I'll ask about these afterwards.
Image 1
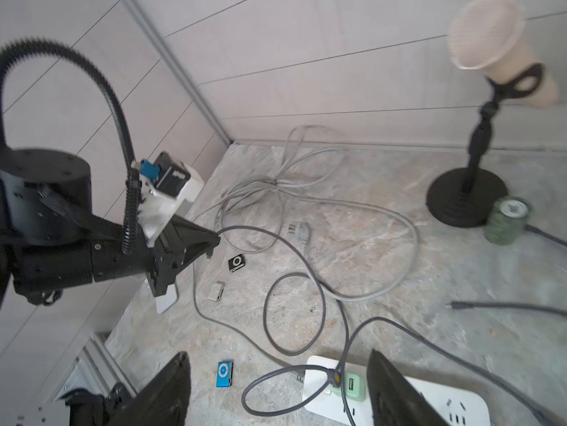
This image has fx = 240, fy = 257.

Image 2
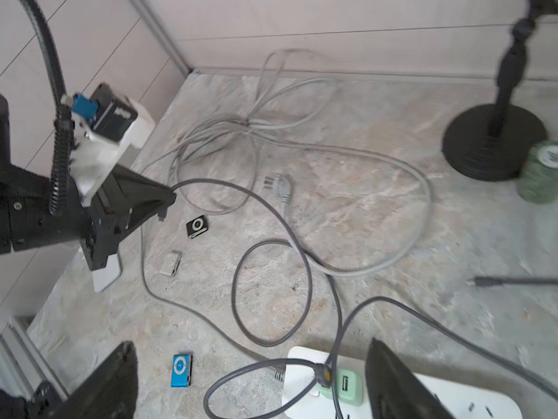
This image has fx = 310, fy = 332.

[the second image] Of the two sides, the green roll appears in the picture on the right.
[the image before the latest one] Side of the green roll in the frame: right.
